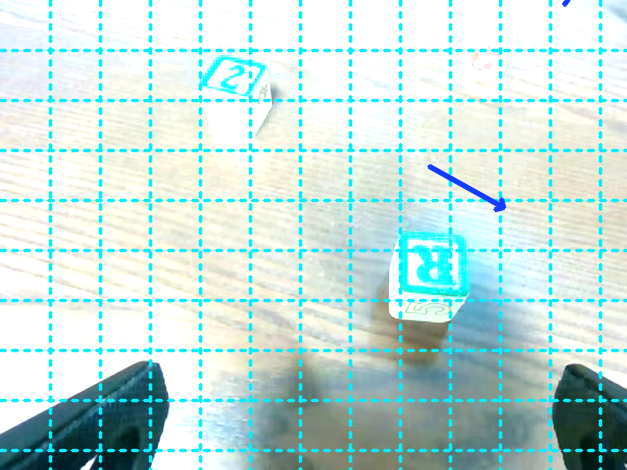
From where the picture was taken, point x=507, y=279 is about 8.2 in away.
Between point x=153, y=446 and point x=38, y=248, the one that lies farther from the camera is point x=38, y=248.
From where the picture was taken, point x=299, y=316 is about 7.9 in away.
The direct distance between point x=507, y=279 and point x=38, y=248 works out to 9.3 in.
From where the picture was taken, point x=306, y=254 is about 8.6 in away.
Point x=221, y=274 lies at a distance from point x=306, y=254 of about 1.7 in.
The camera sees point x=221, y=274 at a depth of 8.4 in.
